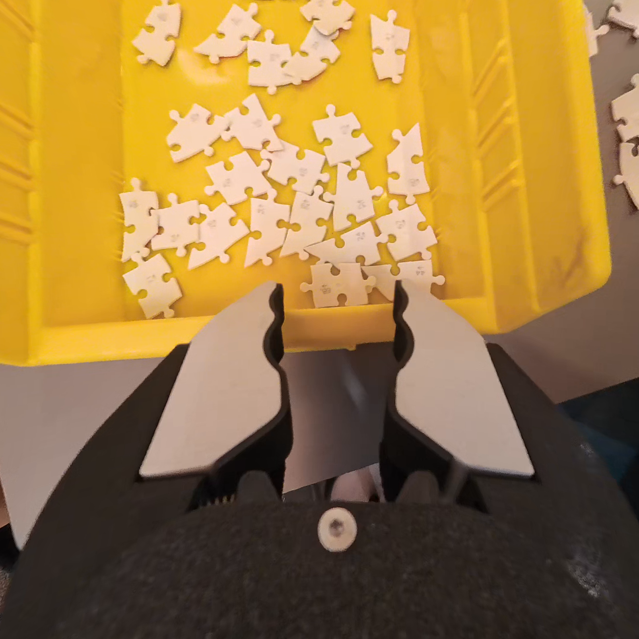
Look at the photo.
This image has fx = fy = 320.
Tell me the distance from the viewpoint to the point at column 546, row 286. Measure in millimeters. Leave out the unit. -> 97
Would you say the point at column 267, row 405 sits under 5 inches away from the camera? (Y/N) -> Y
